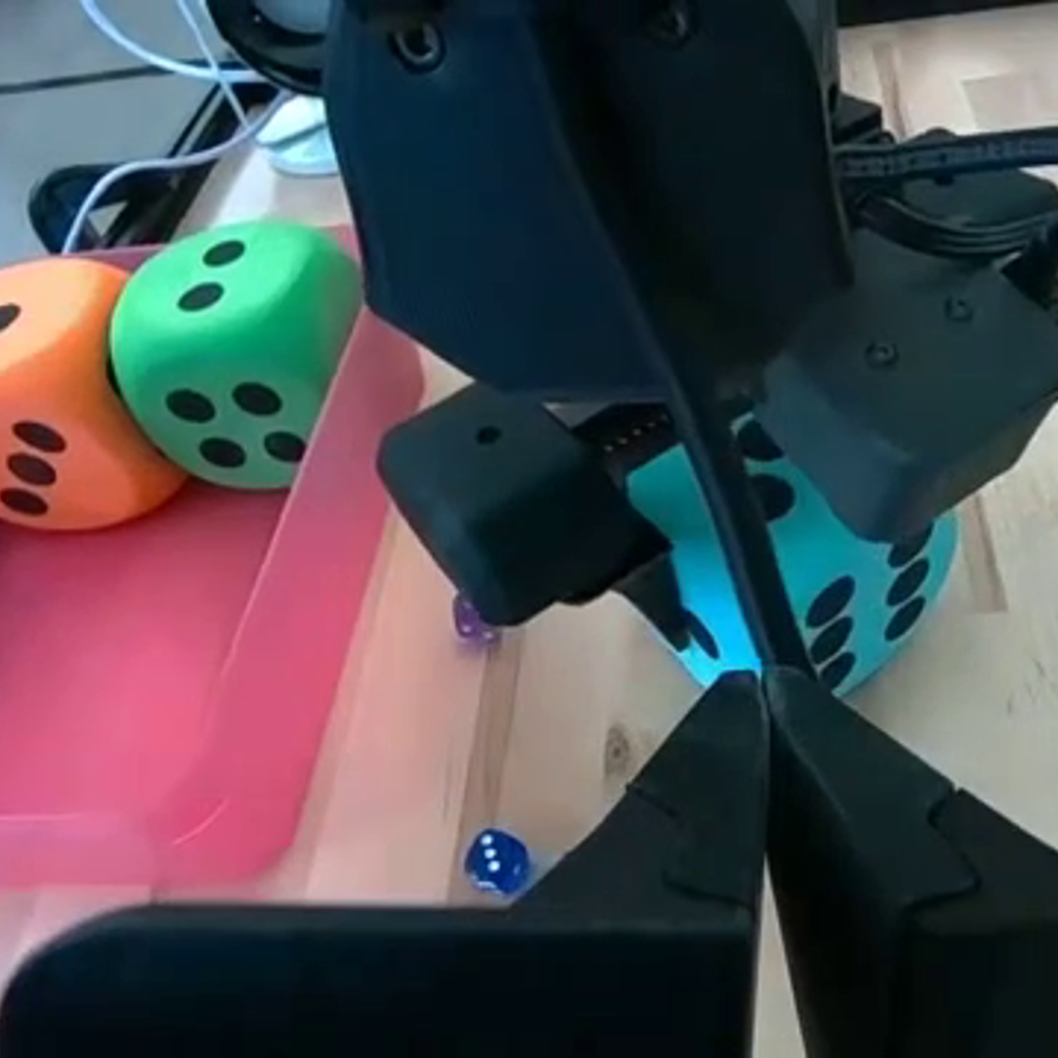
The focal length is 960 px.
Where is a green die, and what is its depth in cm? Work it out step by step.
Location: (239, 307)
Edge pixels: (177, 462), (271, 221)
Apparent size = sqrt((271 - 177)^2 + (462 - 221)^2) = 259 px
Real size ≈ 10.0 cm
Depth = focal length * real size / apparent size = 960 * 10.0 / 259 = 37.1 cm
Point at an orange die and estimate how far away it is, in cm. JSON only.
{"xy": [10, 415], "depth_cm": 33.7}
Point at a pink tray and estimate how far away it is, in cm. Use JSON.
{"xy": [30, 706], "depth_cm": 33.8}
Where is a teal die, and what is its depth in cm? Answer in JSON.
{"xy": [859, 586], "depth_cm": 24.6}
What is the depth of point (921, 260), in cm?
18.0
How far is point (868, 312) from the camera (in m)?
0.18
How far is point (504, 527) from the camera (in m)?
0.20
